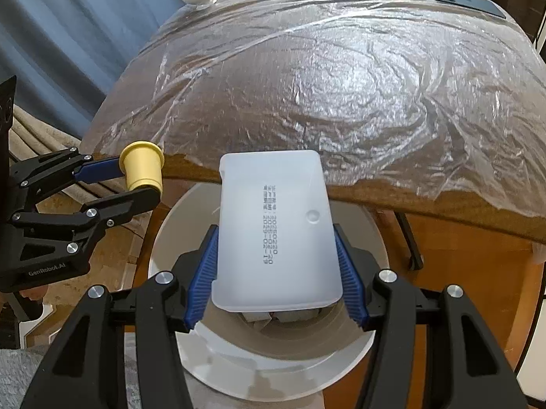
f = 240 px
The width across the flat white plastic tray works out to 53 millimetres.
